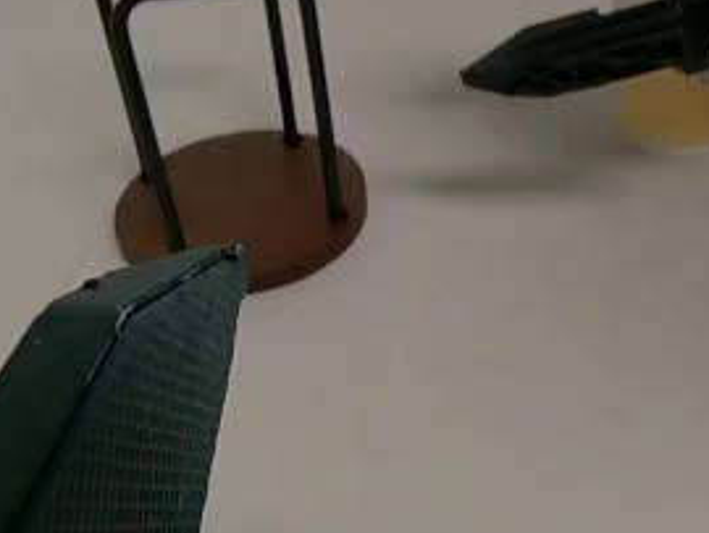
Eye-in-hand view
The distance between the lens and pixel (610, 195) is 421 millimeters.
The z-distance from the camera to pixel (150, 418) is 80 millimeters.
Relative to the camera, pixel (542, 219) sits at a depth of 414 millimeters.
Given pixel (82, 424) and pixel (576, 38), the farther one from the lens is pixel (576, 38).
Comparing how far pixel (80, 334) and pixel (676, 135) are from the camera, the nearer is pixel (80, 334).
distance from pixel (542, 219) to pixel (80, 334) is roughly 352 millimeters
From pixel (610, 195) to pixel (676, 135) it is 45 millimeters.
